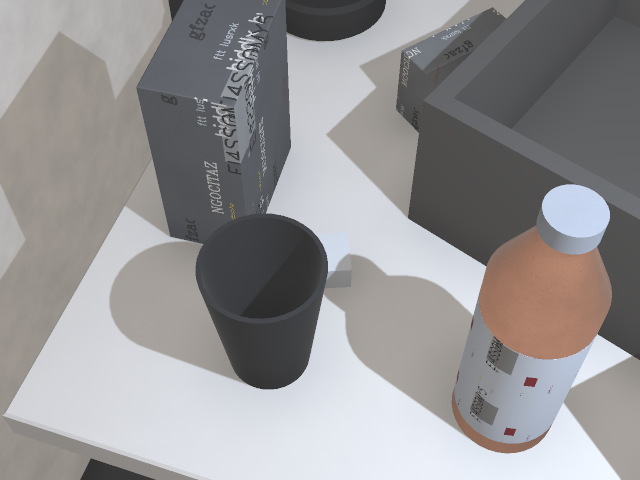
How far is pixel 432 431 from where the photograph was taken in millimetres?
555

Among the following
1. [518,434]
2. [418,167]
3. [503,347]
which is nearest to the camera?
[503,347]

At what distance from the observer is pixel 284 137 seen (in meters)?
0.660

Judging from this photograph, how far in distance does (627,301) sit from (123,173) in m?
0.686

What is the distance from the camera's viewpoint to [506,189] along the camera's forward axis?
55.8cm

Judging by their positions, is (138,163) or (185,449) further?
(138,163)

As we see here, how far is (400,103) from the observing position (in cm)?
70.2

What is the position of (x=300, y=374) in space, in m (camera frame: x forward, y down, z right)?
(0.575, 0.086, -0.012)

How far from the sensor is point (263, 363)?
53.3 cm

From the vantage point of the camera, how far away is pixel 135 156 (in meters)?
1.101

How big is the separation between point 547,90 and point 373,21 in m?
0.157

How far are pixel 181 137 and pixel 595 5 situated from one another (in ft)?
1.183

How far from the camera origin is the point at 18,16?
783 millimetres

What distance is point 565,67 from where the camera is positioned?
0.732 m

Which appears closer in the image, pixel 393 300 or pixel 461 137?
pixel 461 137

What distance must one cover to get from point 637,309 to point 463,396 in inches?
4.82

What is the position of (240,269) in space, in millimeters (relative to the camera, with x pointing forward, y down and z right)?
(552, 18, -49)
